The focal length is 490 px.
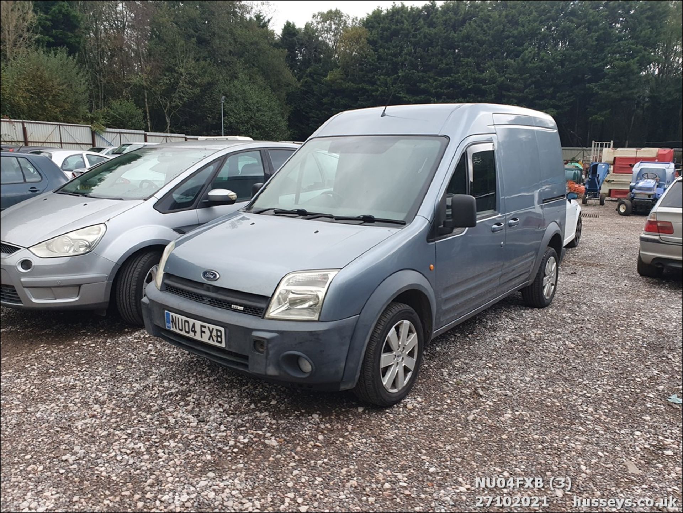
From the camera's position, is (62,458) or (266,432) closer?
(62,458)

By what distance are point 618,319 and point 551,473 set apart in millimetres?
2208

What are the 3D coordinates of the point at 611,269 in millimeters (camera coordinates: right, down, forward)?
(3235, 158, 5879)

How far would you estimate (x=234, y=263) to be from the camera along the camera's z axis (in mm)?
2848

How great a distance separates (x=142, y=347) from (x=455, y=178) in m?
2.68

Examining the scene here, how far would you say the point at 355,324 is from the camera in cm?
272

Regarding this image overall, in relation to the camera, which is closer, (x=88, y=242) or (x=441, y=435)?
(x=441, y=435)

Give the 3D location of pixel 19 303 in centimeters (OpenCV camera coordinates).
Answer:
(-177, 26, 269)

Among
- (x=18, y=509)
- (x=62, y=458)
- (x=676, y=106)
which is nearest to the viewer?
(x=18, y=509)

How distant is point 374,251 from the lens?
285 centimetres

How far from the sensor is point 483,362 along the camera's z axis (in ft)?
12.4

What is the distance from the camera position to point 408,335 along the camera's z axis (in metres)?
3.18

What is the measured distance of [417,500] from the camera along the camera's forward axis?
2.19 meters

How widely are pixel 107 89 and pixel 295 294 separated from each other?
1.33m

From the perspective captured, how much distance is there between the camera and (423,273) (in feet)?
10.4

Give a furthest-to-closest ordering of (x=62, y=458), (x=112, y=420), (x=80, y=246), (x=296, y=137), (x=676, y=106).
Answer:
(x=296, y=137)
(x=80, y=246)
(x=112, y=420)
(x=62, y=458)
(x=676, y=106)

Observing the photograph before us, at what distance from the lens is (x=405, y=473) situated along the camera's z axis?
2.41 metres

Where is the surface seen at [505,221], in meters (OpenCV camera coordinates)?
(1.38, -0.29, 4.12)

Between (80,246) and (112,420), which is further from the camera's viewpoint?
(80,246)

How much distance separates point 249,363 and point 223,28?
3344 cm

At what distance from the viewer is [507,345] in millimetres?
4098

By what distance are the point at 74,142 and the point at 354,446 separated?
20.7 metres

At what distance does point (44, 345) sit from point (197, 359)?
101cm
